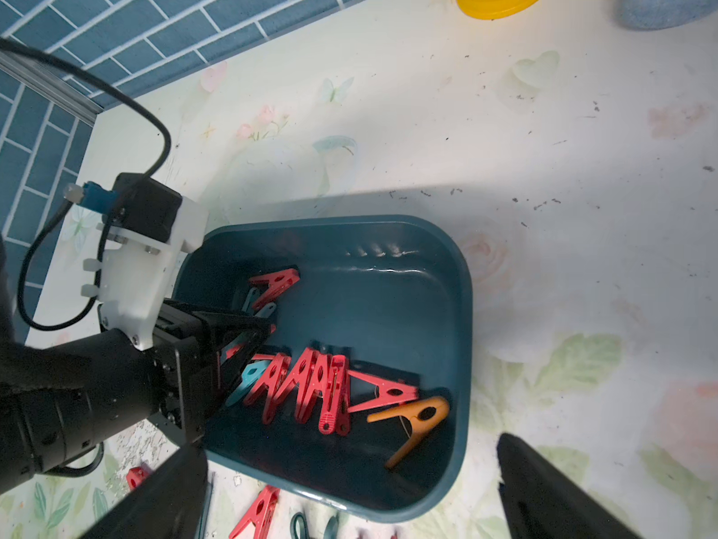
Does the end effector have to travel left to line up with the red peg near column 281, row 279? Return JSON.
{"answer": true}
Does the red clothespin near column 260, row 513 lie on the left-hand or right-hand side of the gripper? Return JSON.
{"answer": "left"}
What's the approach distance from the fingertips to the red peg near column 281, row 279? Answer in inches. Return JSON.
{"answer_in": 7.9}
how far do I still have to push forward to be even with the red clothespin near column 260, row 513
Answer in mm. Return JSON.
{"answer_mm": 77}
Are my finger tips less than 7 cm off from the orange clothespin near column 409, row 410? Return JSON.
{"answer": false}
